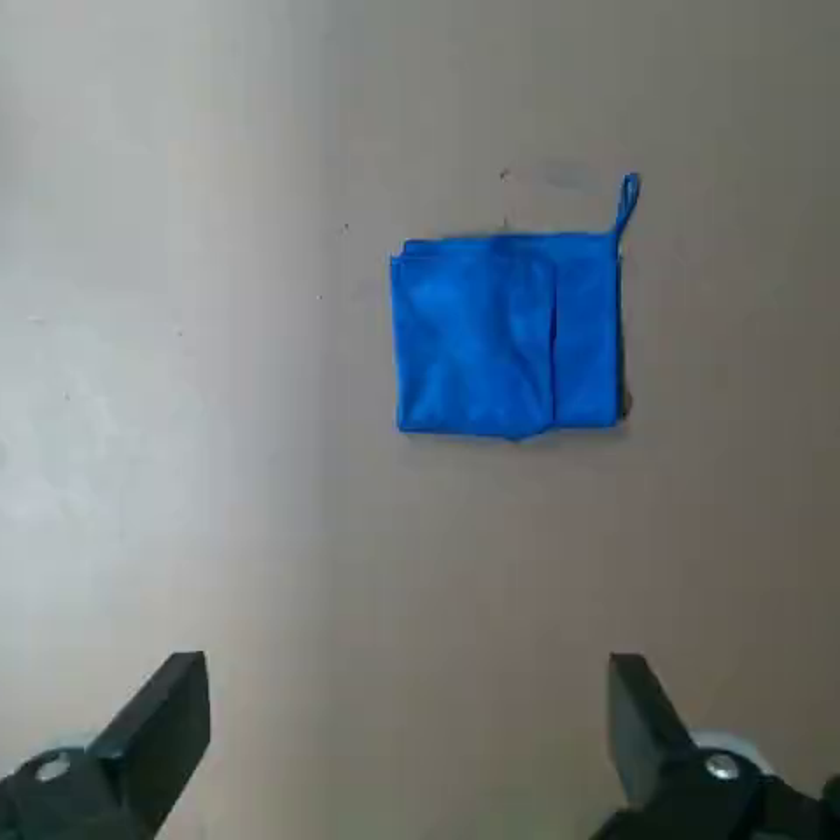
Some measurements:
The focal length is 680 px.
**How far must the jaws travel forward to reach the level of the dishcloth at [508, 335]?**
36.4cm

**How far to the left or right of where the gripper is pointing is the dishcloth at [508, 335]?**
5.1cm to the right

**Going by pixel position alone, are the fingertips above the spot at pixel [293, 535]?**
no

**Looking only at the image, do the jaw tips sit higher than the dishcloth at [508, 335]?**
no

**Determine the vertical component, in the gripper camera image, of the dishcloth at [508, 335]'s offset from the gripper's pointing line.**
7.9cm up

